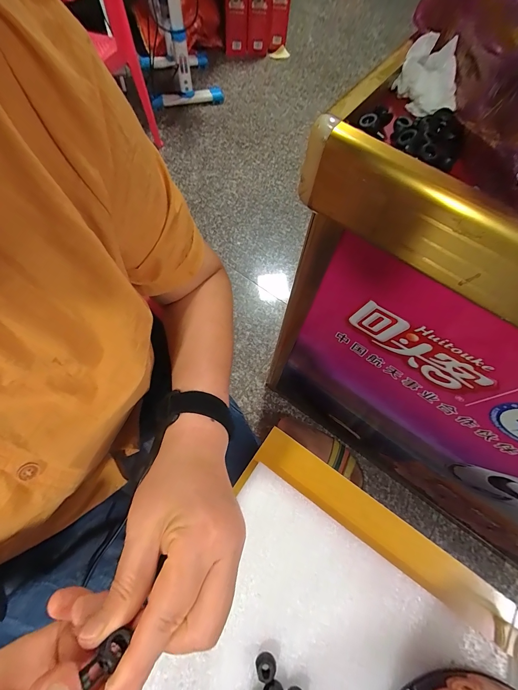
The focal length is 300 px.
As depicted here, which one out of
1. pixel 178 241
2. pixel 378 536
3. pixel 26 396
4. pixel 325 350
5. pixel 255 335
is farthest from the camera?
pixel 255 335

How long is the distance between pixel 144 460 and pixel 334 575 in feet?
0.792

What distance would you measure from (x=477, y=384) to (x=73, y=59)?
424 mm

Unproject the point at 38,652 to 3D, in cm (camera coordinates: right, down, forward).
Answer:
(-14.1, 19.7, 18.9)

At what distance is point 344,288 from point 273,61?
1.432 m

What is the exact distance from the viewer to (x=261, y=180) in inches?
42.03

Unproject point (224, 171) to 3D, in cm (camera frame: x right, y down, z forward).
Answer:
(-12.5, -62.1, 105.8)

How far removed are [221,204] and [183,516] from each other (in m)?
1.043

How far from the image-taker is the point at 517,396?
305 millimetres

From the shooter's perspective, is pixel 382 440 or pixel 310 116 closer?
pixel 382 440

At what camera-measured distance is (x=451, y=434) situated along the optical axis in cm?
43.1

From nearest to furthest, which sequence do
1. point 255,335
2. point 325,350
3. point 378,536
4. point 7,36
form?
1. point 7,36
2. point 378,536
3. point 325,350
4. point 255,335

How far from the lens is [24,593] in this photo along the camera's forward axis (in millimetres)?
285

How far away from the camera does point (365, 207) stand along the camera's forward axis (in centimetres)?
23.3

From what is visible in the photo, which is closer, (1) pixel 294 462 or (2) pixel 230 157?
(1) pixel 294 462

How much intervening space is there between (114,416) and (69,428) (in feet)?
0.103

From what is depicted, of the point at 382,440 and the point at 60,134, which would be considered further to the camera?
the point at 382,440

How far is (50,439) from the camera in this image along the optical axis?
0.212 metres

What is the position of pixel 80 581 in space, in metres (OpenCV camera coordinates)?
(-0.179, 0.237, 0.296)

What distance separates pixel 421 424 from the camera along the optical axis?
0.462 m

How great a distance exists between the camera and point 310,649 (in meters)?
0.255

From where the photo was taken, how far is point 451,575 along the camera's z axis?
28.7 centimetres

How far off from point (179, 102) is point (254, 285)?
32.62 inches
